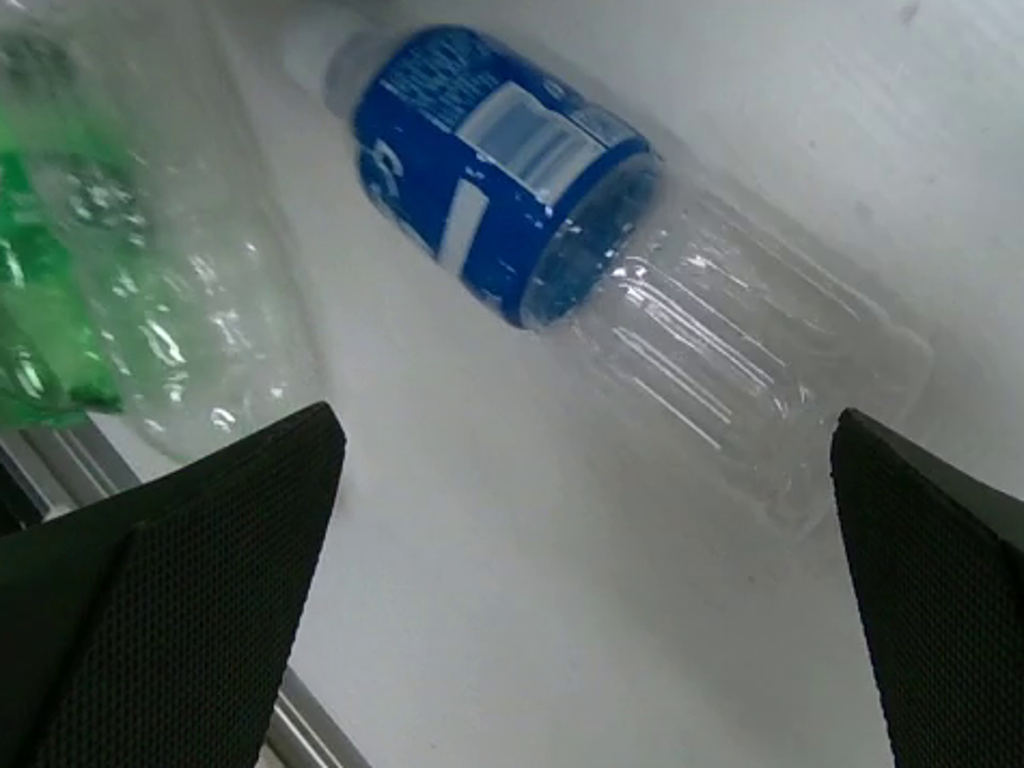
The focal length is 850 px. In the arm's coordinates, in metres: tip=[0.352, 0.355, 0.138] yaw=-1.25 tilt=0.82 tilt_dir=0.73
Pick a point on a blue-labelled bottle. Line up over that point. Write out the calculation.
Blue-labelled bottle: at (606, 247)
Spot straight below the gripper: (756, 329)
Error right in the picture: about -0.041 m
Error up in the picture: about 0.024 m
Picture right, in the arm's axes = (cos(yaw), sin(yaw)) = (cos(-1.25), sin(-1.25)) = (0.315, -0.949)
Picture up, in the arm's axes = (-sin(yaw), cos(yaw)) = (0.949, 0.315)
Move = error right * picture right + error up * picture up = -0.041 * (0.315, -0.949) + 0.024 * (0.949, 0.315) = (0.010, 0.046) m
New position = tip + move = (0.352, 0.355) + (0.010, 0.046) = (0.362, 0.401) m
Distance to move = sqrt(0.010^2 + 0.046^2) = 0.047 m
Already lined up (within 0.02 m)? 0.047 >= 0.02, so no
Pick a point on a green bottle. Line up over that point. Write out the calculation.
Green bottle: at (37, 361)
Spot straight below the gripper: (756, 329)
Error right in the picture: about -0.254 m
Error up in the picture: about -0.022 m
Picture right, in the arm's axes = (cos(yaw), sin(yaw)) = (cos(-1.25), sin(-1.25)) = (0.315, -0.949)
Picture up, in the arm's axes = (-sin(yaw), cos(yaw)) = (0.949, 0.315)
Move = error right * picture right + error up * picture up = -0.254 * (0.315, -0.949) + (-0.022) * (0.949, 0.315) = (-0.101, 0.234) m
New position = tip + move = (0.352, 0.355) + (-0.101, 0.234) = (0.251, 0.589) m
Distance to move = sqrt((-0.101)^2 + 0.234^2) = 0.255 m
Already lined up (within 0.02 m)? 0.255 >= 0.02, so no
